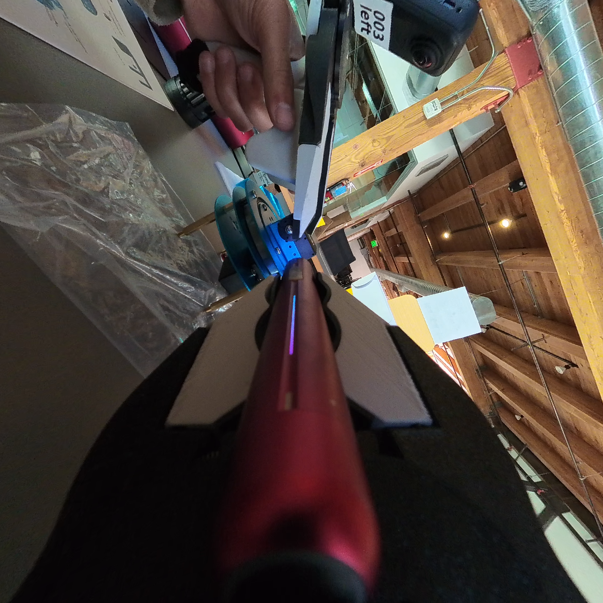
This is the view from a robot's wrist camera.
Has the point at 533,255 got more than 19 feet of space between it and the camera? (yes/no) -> No
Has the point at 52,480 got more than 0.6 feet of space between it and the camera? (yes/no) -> No
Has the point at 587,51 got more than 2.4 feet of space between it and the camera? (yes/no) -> Yes
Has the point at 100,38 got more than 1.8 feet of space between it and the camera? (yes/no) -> No
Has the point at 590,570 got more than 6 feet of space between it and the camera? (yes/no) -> Yes
